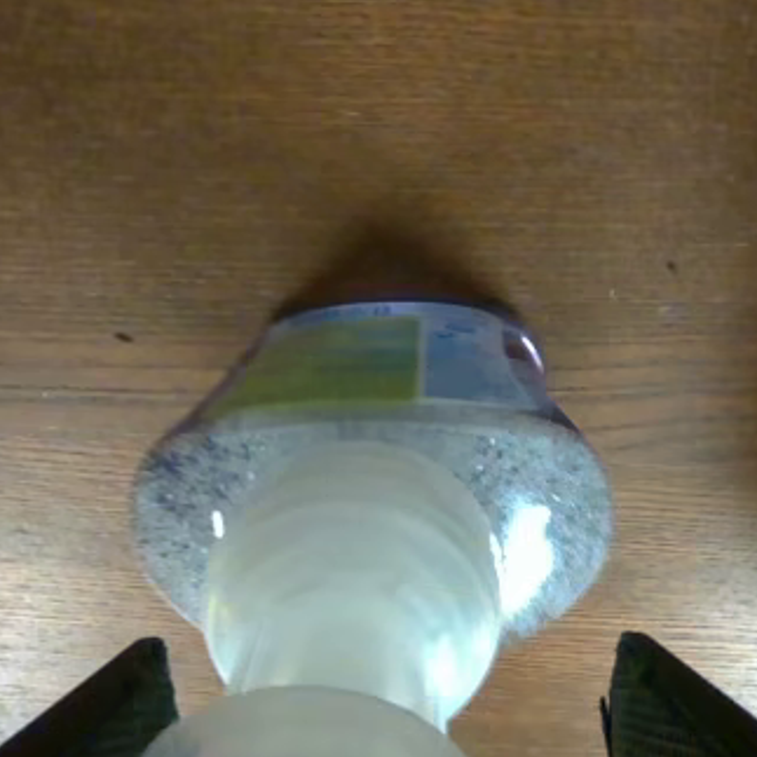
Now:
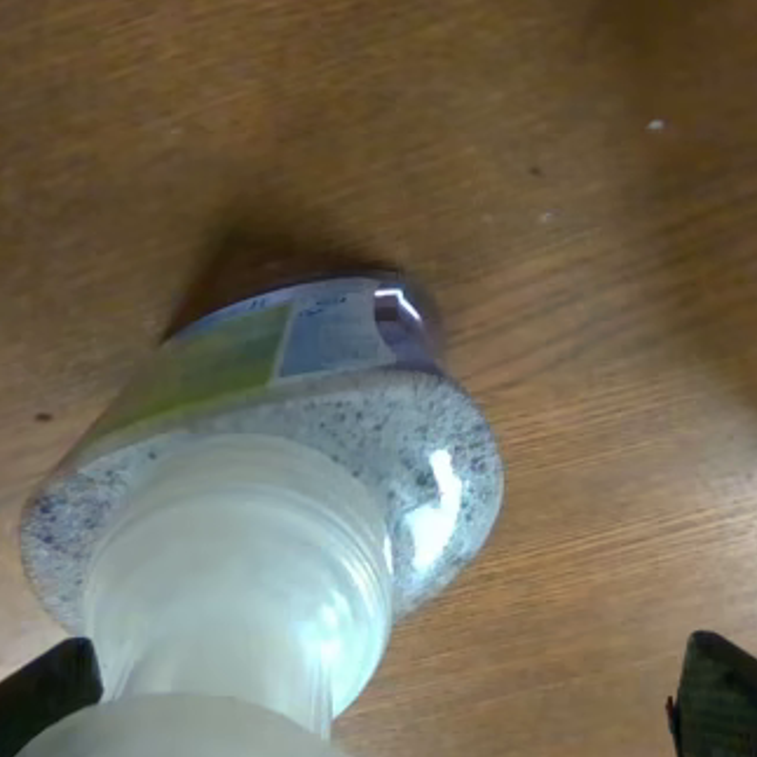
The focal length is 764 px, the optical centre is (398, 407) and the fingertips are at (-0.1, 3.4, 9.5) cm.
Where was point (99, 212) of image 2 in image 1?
[253, 163]
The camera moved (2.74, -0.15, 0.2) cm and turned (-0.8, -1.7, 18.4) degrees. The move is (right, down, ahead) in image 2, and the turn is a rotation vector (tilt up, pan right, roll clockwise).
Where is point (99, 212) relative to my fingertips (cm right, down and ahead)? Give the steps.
Match in image 1: (253, 163)
Lens distortion: small
Without the rotation = (253, 163) rotated by (0.8, 1.7, -18.4) degrees = (204, 208)
Parallax in x = 204 - 99 = 105 px
Pixels from centre = 204 - 398 = -194 px
Depth = (focal length * move right - pixels from centre * move ahead) / parallax = (764 * 2.74 - (-194) * 0.2) / 105 = (2093.36 - (-38.8)) / 105 = 2132.16 / 105 = 20.3 cm
Right of the camera = (x - centre x) * depth / focal length = (99 - 398) * 20.3 / 764 = -7.9 cm
Down from the camera = (y - centre y) * depth / focal length = (212 - 407) * 20.3 / 764 = -5.2 cm
From the fingertips = (right, down, depth) - fingertips = (-7.9, -5.2, 20.3) - (-0.1, 3.4, 9.5) = (-7.8, -8.6, 10.8) cm
Between the fingers? no
